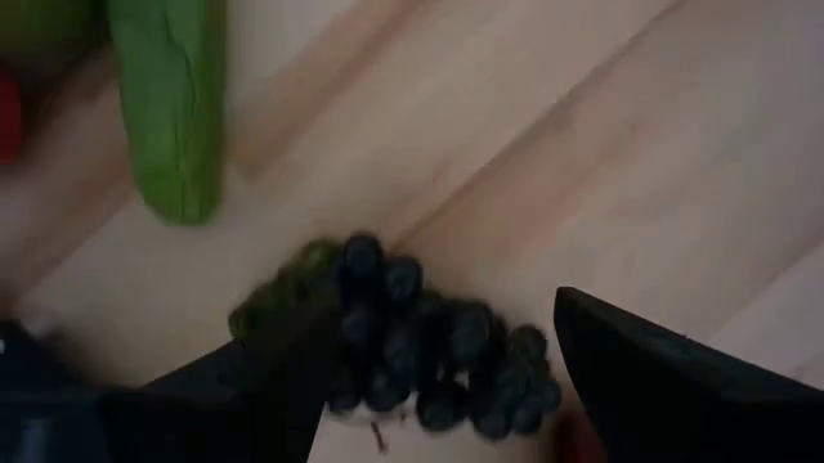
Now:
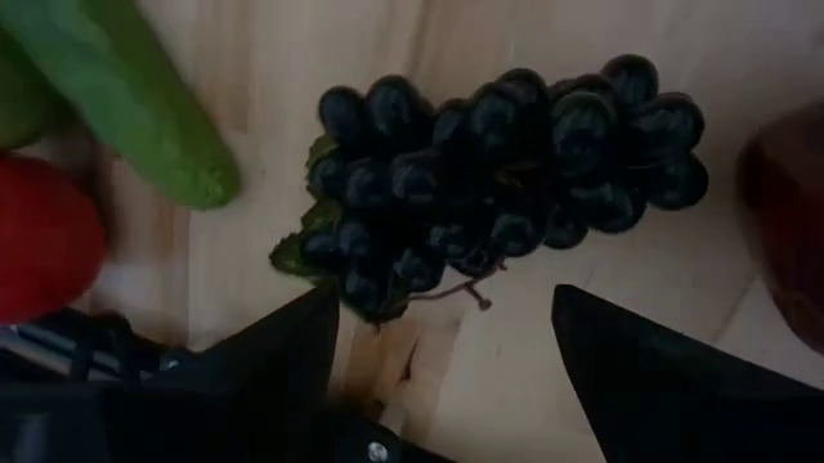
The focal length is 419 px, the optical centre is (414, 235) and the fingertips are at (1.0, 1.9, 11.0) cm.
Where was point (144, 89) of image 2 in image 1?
[197, 103]
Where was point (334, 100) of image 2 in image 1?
[364, 247]
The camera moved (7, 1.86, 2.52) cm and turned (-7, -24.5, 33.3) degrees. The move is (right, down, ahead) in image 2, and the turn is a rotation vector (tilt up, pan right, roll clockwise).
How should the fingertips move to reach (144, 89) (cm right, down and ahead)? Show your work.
In image 1: (197, 103)
Lens distortion: small
Corrected for the turn = (197, 103) rotated by (7, 24.5, -33.3) degrees = (337, 149)
Parallax in x = 337 - 144 = 193 px
Pixels from centre = 337 - 414 = -77 px
Depth = (focal length * move right - pixels from centre * move ahead) / parallax = (419 * 7 - (-77) * 2.52) / 193 = (2933 - (-194.04)) / 193 = 3127.04 / 193 = 16.2 cm
Right of the camera ≈ -10.6 cm
Down from the camera ≈ -5.7 cm
Offset = (right, down, depth) - fingertips = (-10.6, -5.7, 16.2) - (1.0, 1.9, 11.0) = (-11.6, -7.6, 5.2) cm
Would the fingertips close on that exact spot? no
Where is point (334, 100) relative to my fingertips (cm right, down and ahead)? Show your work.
In image 1: (364, 247)
Lens distortion: small
Corrected for the turn = (364, 247) rotated by (7, 24.5, -33.3) degrees = (538, 171)
Parallax in x = 538 - 334 = 204 px
Pixels from centre = 538 - 414 = 124 px
Depth = (focal length * move right - pixels from centre * move ahead) / parallax = (419 * 7 - 124 * 2.52) / 204 = (2933 - 312.48) / 204 = 2620.52 / 204 = 12.8 cm
Right of the camera = (x - centre x) * depth / focal length = (334 - 414) * 12.8 / 419 = -2.4 cm
Down from the camera = (y - centre y) * depth / focal length = (100 - 235) * 12.8 / 419 = -4.1 cm
Offset = (right, down, depth) - fingertips = (-2.4, -4.1, 12.8) - (1.0, 1.9, 11.0) = (-3.4, -6.0, 1.8) cm
Would the fingertips close on that exact spot? no
